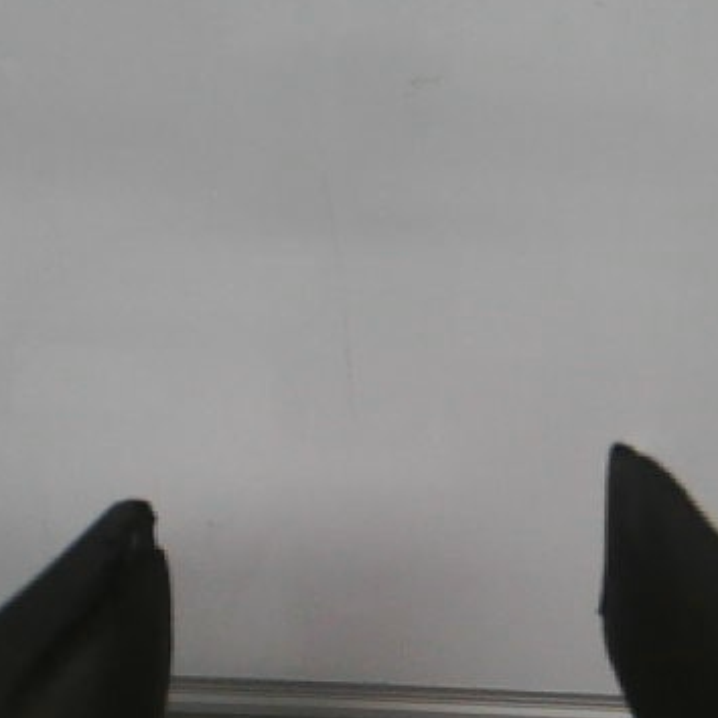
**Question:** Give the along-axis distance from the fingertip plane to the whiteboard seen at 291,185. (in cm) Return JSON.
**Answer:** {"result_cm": 19.3}

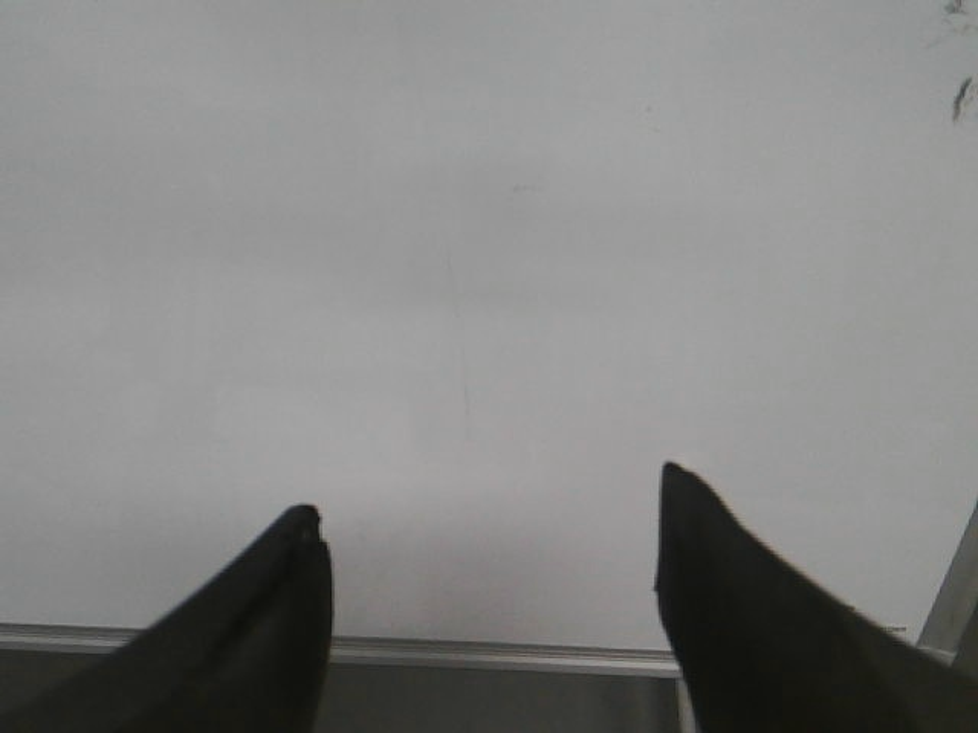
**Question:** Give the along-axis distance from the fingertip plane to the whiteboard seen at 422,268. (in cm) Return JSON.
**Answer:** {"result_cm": 19.4}

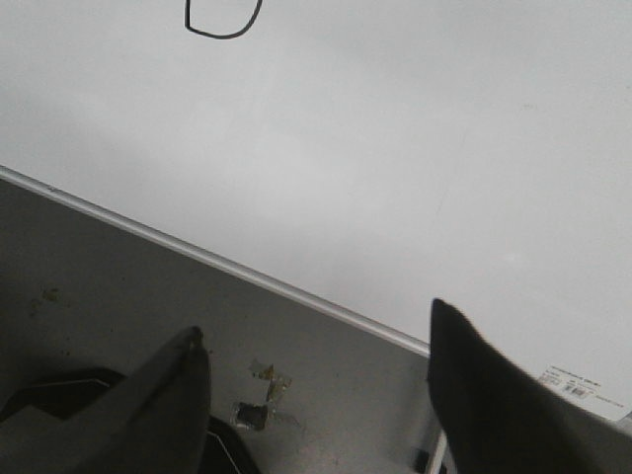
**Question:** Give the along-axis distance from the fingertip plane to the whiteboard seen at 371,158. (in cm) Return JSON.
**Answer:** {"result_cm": 26.2}

